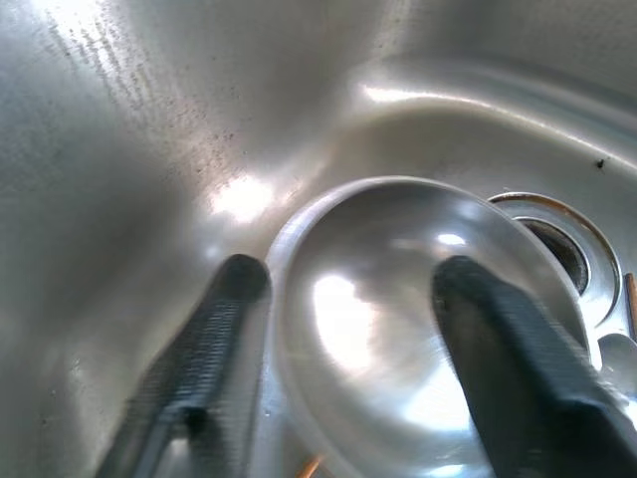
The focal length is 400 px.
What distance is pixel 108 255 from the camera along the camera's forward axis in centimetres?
20.3

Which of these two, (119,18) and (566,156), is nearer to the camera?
(119,18)

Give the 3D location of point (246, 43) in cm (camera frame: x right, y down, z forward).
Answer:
(-3.6, -9.7, 20.4)

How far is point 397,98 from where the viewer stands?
0.308 metres

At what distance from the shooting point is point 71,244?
0.181 m

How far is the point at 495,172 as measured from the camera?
0.988 ft

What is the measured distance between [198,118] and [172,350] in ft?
0.536

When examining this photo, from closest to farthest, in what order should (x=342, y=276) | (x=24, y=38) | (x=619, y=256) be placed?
(x=24, y=38) → (x=342, y=276) → (x=619, y=256)

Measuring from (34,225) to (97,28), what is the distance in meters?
0.080

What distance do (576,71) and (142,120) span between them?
0.292m

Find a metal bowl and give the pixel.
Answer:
[418, 328]

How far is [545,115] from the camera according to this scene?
1.008 ft

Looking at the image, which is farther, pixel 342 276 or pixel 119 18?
pixel 342 276

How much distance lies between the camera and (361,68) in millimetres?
284

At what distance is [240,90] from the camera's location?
0.217 meters

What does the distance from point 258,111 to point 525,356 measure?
20.7 cm

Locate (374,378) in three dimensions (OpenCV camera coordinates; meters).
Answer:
(0.024, 0.061, 0.169)

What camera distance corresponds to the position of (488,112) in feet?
1.035
